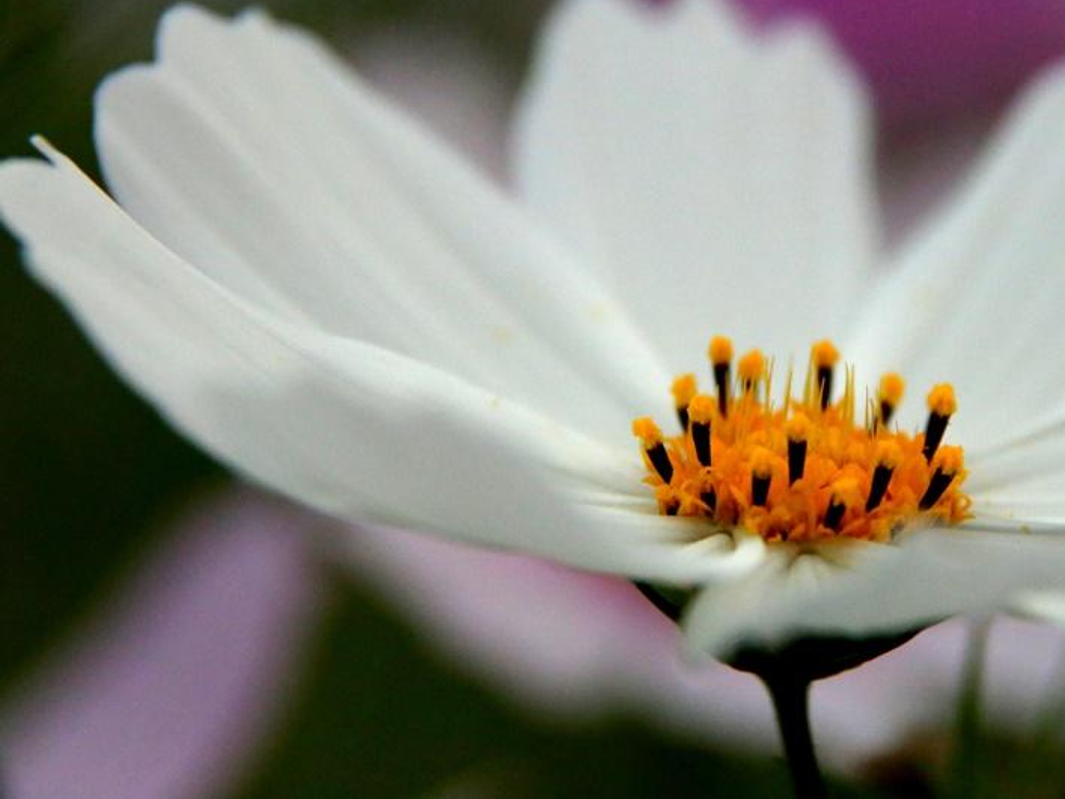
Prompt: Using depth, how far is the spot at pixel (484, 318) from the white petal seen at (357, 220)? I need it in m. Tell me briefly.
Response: Around 0.007 m.

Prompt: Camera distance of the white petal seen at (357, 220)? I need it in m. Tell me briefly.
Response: Roughly 0.134 m from the viewpoint.

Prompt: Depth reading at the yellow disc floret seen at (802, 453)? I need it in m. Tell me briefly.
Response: Looks like 0.125 m.

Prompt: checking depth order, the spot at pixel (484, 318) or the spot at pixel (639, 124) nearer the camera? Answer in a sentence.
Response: The spot at pixel (484, 318) is the nearer one.

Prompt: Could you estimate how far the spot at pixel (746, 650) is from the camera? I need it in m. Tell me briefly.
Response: Approximately 0.104 m.

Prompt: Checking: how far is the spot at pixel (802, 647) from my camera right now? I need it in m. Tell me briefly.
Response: Depth: 0.104 m.

